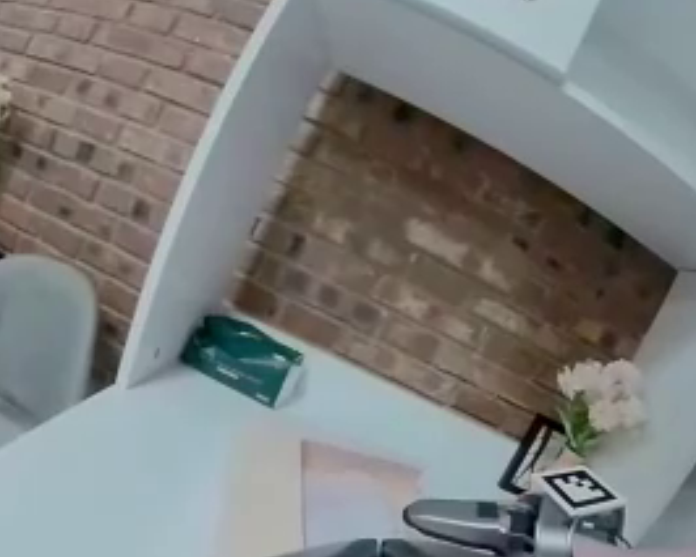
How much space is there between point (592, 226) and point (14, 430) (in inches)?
44.66

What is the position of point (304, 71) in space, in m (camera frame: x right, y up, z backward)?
(-0.060, 0.284, -0.525)

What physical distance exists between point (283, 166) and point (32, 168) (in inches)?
22.09

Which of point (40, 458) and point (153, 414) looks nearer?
point (40, 458)

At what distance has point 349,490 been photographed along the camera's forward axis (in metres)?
0.417

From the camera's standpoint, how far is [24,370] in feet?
1.983

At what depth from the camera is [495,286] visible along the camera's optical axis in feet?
2.255

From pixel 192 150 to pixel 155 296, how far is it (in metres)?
0.399

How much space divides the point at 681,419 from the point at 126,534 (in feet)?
2.214

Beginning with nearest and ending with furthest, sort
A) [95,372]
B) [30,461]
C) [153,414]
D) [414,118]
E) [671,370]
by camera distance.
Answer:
1. [30,461]
2. [153,414]
3. [671,370]
4. [414,118]
5. [95,372]

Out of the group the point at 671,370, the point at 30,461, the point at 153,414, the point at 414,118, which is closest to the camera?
the point at 30,461

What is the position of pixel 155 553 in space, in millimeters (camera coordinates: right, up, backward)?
(-148, -197, -235)

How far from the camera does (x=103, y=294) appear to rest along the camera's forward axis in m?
0.741

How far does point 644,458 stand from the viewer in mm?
450

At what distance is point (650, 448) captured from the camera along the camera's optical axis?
1.483 feet

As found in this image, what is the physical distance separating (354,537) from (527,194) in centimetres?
61.8

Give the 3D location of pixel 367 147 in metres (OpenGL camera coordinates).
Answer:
(0.032, 0.230, -0.689)

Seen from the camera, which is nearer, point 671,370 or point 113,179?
point 671,370

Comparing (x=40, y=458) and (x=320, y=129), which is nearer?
(x=40, y=458)

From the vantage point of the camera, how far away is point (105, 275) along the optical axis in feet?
2.421

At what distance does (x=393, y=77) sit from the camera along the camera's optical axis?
0.553 m

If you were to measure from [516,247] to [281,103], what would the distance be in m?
0.457

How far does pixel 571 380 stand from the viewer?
20.59 inches
